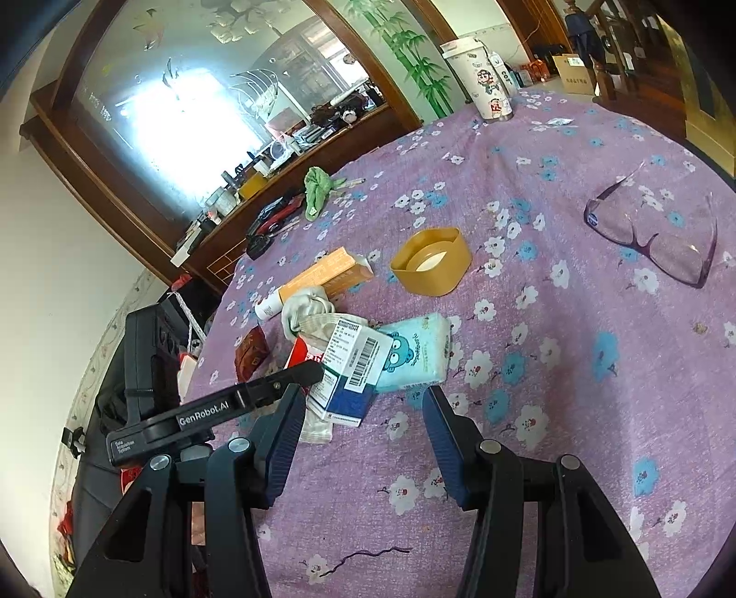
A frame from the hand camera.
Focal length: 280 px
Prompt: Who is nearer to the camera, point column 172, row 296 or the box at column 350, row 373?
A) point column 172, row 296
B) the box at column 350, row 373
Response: B)

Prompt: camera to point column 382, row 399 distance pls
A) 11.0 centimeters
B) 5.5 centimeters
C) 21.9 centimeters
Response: C)

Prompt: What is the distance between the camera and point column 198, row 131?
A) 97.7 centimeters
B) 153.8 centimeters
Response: A)

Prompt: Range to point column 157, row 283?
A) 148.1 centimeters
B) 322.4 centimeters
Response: A)

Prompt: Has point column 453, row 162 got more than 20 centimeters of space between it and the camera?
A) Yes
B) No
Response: A)

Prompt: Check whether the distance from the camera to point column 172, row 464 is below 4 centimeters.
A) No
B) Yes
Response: A)

